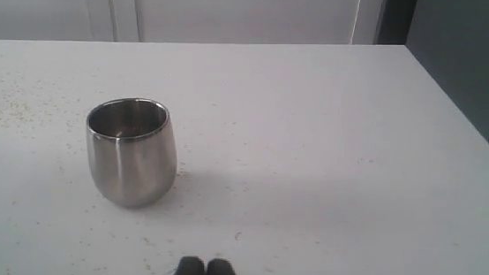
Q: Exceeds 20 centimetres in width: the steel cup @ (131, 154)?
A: no
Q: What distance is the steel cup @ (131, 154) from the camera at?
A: around 35.2 centimetres
